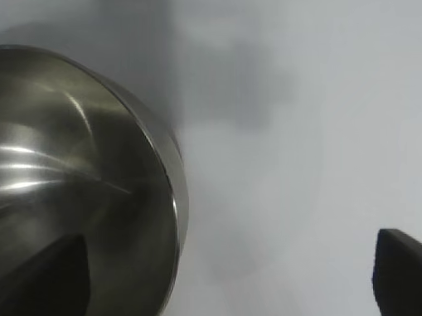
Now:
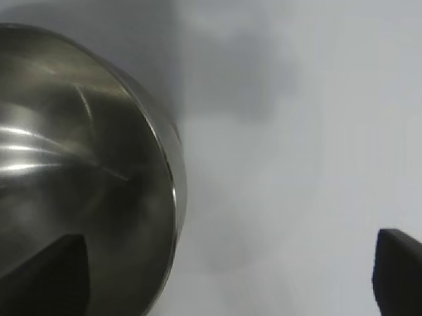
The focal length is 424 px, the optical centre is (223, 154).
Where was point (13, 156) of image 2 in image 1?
[17, 174]
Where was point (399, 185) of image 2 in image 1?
[399, 186]
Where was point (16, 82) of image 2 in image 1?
[16, 102]
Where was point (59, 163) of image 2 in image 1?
[62, 180]
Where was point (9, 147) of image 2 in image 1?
[12, 165]
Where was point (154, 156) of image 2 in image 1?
[155, 168]
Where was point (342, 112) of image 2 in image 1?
[339, 116]
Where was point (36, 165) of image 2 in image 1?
[39, 182]
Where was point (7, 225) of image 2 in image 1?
[12, 243]
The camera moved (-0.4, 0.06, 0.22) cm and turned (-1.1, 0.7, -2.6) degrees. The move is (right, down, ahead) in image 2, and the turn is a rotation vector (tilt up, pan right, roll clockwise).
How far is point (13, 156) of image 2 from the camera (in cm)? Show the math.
Same point in image 1: (17, 174)
Lens distortion: small
Without the rotation = (17, 174) rotated by (1.1, -0.7, 2.6) degrees = (10, 156)
Disparity in x = 10 − 13 = -3 px, too small to triangulate
Depth ≈ 31.4 cm
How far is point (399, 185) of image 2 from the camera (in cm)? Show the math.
Same point in image 1: (399, 186)
Lens distortion: small
Without the rotation = (399, 186) rotated by (1.1, -0.7, 2.6) degrees = (391, 185)
Disparity in x = 391 − 399 = -8 px, too small to triangulate
Depth ≈ 27.0 cm
